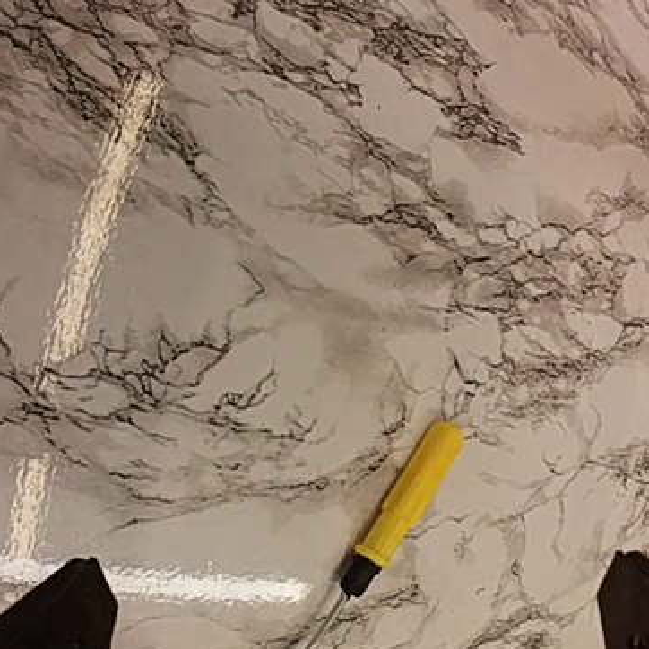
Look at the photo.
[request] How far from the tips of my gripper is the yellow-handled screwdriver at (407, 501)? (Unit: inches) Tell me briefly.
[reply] Looks like 7.7 inches.
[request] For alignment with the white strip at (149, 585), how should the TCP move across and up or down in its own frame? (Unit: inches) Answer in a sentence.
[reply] The in-plane displacement from the gripper axis to the white strip at (149, 585) amounts to 3.3 inches left and 4.6 inches down.
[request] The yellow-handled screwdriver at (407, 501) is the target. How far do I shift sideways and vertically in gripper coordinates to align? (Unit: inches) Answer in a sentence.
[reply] The gripper should go 1.0 inches right and 4.9 inches down.
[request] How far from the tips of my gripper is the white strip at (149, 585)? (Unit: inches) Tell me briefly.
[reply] Looks like 6.7 inches.
